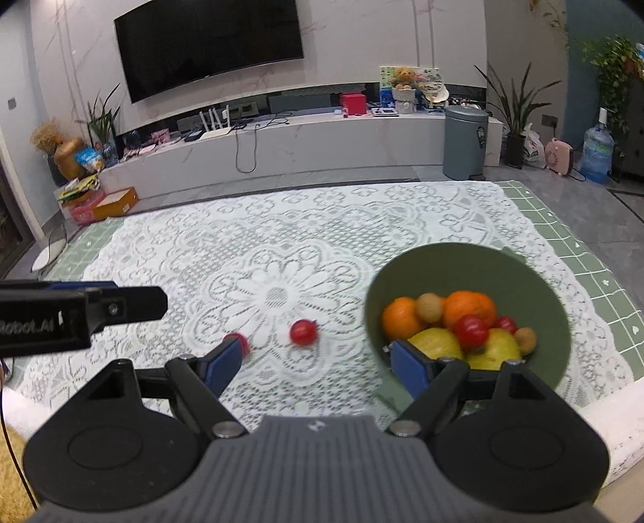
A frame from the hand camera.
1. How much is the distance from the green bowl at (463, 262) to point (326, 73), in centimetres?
176.1 cm
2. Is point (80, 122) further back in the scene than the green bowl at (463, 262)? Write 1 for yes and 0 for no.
1
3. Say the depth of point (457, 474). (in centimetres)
4.0 cm
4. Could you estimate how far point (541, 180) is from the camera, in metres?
1.484 m
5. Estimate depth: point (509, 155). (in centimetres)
160.2 cm
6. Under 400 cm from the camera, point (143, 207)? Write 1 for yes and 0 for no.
1
